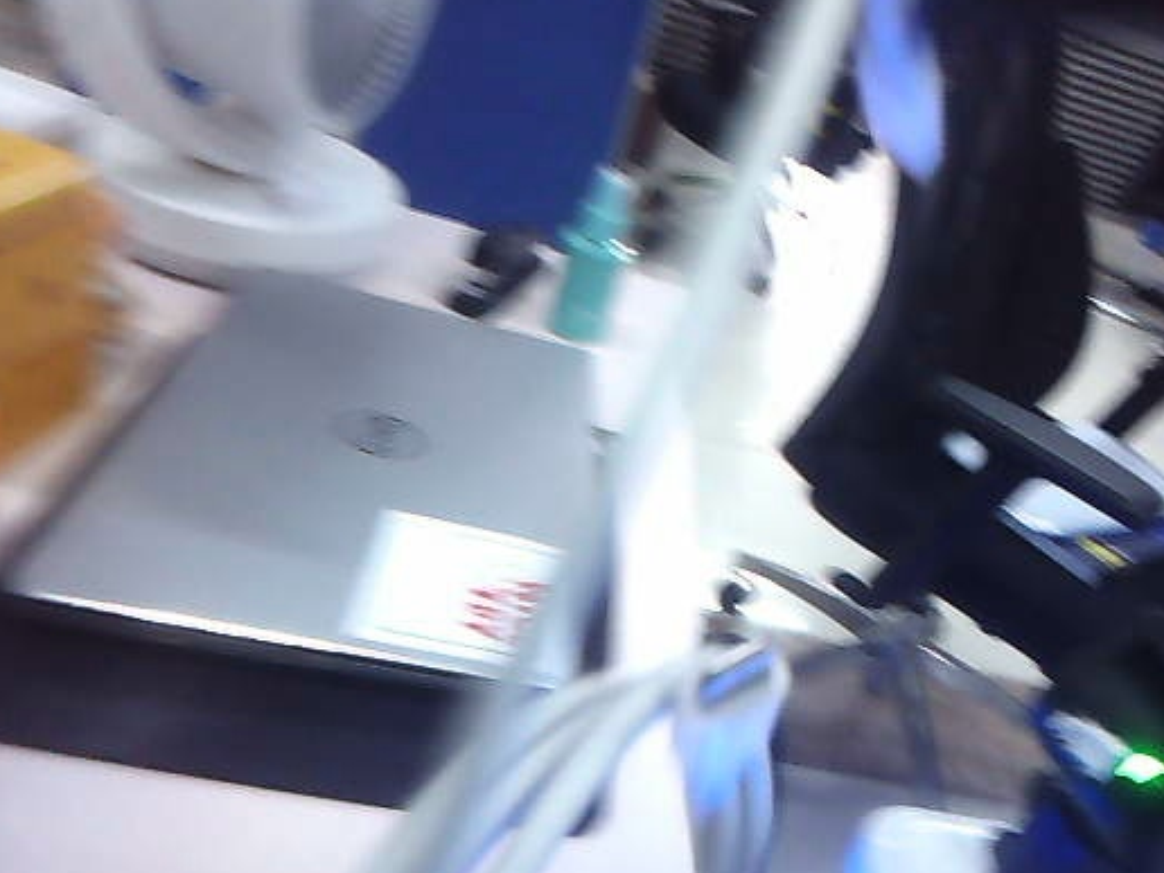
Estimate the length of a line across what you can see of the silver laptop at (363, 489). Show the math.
True span ≈ 21.3 cm
Endpoints: (129, 428), (563, 542)
Apparent span = √((563 − 129)² + (542 − 428)²) = 449 px
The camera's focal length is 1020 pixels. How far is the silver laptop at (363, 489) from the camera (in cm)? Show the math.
Distance = focal length × true span ÷ apparent span = 1020 × 21.3 ÷ 449 = 48.4 cm
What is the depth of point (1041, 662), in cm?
122.9
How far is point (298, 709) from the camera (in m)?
0.42
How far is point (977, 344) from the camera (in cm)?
123.8
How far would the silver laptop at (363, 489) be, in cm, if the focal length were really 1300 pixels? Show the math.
Distance = focal length × true span ÷ apparent span = 1300 × 21.3 ÷ 449 = 61.7 cm
